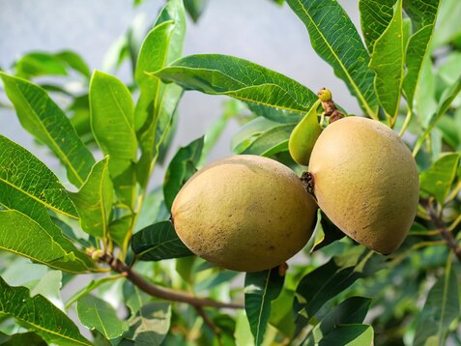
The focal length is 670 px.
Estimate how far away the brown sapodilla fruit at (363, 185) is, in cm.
44.2
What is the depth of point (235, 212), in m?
0.458
